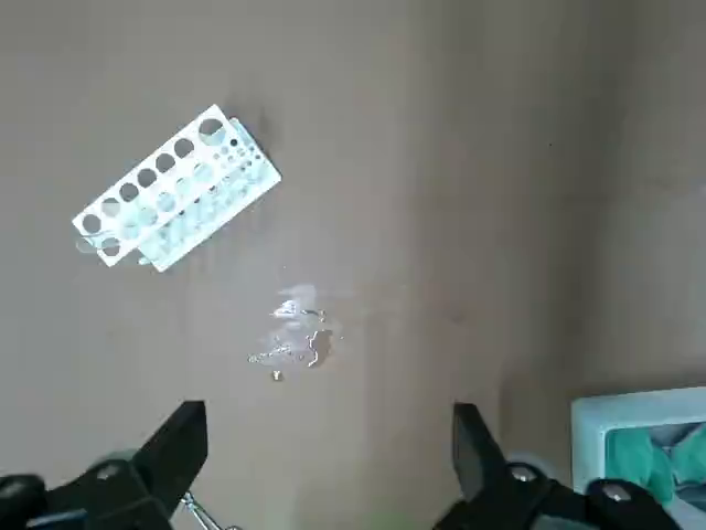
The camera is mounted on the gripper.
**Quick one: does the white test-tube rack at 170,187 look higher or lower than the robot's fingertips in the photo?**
higher

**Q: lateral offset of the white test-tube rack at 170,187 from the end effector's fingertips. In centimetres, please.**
21.0 centimetres to the left

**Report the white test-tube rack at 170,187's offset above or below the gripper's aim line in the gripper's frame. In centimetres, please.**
10.4 centimetres up

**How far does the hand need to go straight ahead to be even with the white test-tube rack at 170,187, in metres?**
approx. 0.348 metres

